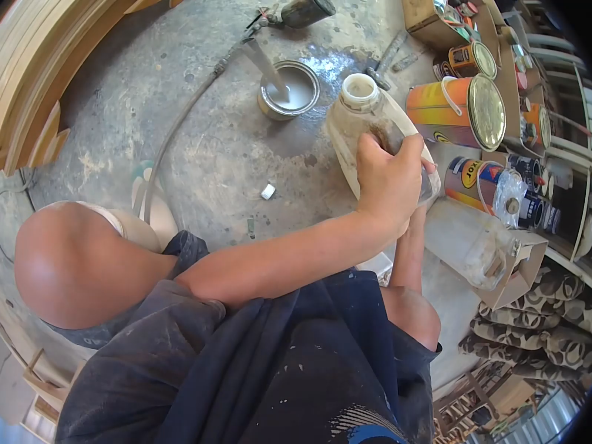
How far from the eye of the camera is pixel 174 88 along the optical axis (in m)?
0.414

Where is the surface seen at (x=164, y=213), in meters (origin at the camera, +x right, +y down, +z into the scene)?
(-0.298, -0.022, 0.457)

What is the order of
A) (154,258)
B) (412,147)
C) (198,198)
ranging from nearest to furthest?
1. (412,147)
2. (154,258)
3. (198,198)

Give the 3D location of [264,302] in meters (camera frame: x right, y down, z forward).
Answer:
(-0.032, 0.084, 0.225)

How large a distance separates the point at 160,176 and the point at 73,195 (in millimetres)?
338

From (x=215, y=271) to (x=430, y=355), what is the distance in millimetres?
264

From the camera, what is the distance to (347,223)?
0.641ft

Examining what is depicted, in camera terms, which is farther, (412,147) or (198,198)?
(198,198)

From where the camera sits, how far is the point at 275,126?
1.628ft

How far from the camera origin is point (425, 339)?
0.676 ft

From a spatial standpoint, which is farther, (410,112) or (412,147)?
(410,112)

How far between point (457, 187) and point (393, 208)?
1.950 ft

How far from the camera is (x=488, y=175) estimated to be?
46.2 cm

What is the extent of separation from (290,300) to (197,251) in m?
0.163

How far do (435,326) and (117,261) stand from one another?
35.1 centimetres

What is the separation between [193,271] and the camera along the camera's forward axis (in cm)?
22.9

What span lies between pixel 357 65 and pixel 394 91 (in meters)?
0.121

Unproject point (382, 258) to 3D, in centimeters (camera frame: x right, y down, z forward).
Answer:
(24.6, 10.0, 60.7)

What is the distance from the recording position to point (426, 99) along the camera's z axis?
0.447 meters

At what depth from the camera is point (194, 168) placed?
0.493 metres

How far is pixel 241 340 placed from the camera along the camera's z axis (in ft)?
0.562

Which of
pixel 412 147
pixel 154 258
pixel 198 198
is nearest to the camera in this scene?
pixel 412 147
